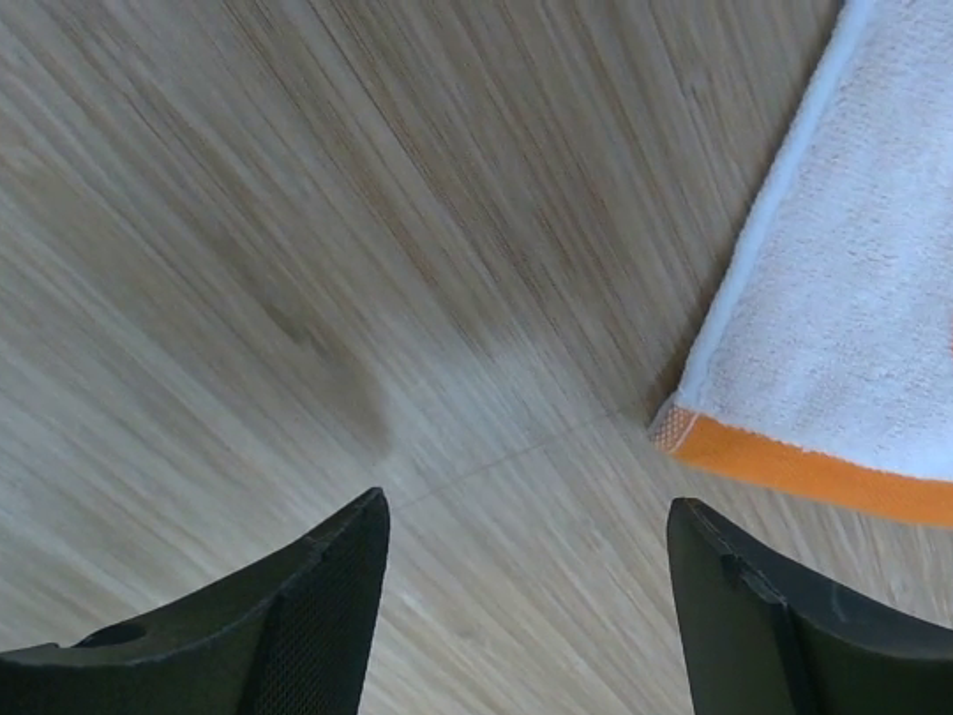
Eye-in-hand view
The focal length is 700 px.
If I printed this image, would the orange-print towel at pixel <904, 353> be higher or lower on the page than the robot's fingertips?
Higher.

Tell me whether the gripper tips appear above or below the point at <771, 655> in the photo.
Above.

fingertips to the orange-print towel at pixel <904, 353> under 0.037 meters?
No.

